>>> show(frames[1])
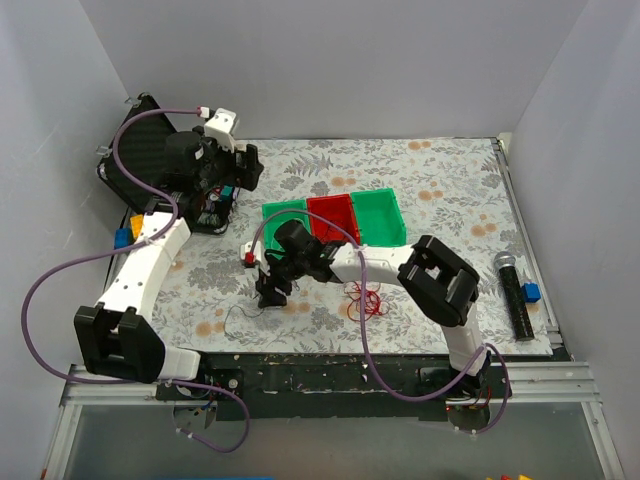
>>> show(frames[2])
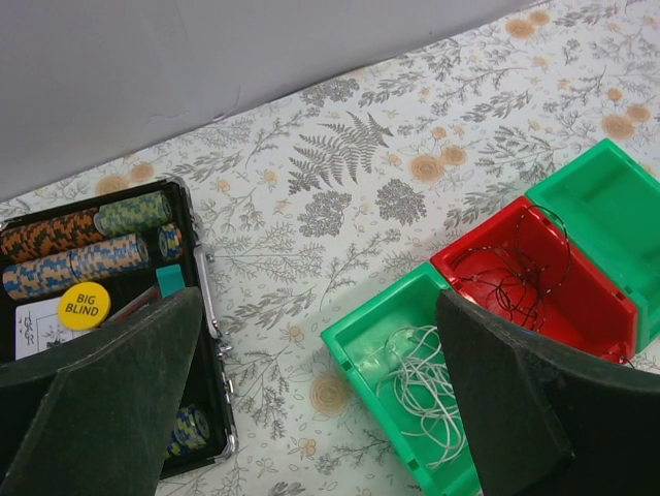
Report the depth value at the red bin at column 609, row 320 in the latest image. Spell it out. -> Fifteen inches.
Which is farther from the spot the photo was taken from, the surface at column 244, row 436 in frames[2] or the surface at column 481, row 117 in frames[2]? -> The surface at column 481, row 117 in frames[2].
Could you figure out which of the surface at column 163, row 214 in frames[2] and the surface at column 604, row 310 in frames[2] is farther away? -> The surface at column 163, row 214 in frames[2].
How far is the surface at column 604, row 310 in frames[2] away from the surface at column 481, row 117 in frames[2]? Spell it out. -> Eleven inches.
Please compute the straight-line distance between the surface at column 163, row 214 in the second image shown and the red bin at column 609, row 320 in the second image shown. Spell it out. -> Eighteen inches.
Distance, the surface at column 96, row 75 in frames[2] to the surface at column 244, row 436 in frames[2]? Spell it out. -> Fifteen inches.
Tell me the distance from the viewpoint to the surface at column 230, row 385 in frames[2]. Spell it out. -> Fifteen inches.
